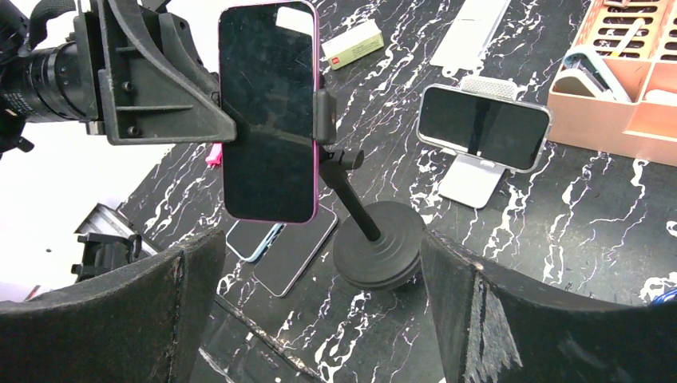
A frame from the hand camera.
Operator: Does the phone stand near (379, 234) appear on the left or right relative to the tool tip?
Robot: Right.
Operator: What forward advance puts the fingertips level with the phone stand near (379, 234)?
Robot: 125 mm.
